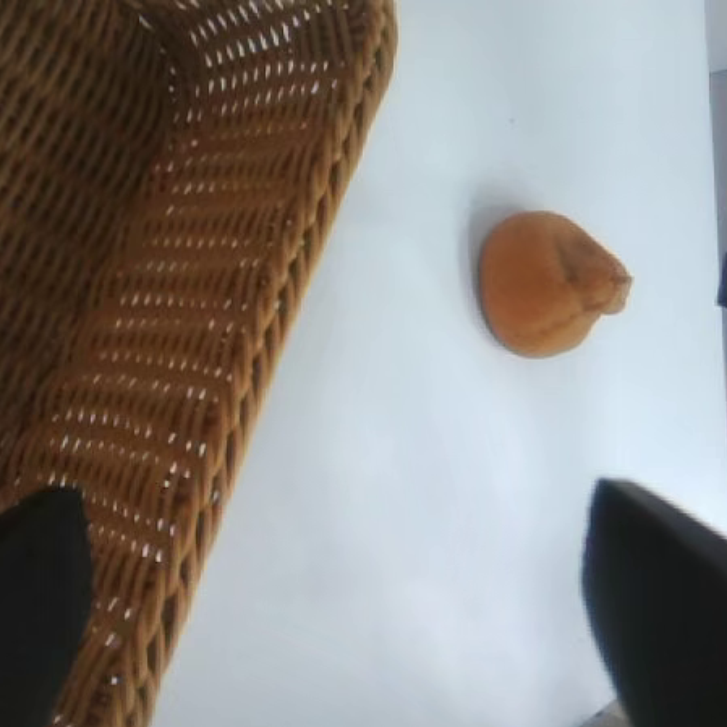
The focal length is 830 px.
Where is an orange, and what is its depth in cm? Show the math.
Position in the image: (548, 284)
Edges: (496, 224), (587, 335)
Span in pixels = sqrt((587 - 496)^2 + (335 - 224)^2) = 144 px
Physical span: about 8.1 cm
Depth = focal length * physical span / span in pixels = 830 * 8.1 / 144 = 46.7 cm
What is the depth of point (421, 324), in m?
0.444
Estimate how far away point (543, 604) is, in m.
0.522
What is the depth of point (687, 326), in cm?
65.4
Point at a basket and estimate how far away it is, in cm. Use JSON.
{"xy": [225, 347], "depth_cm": 24.4}
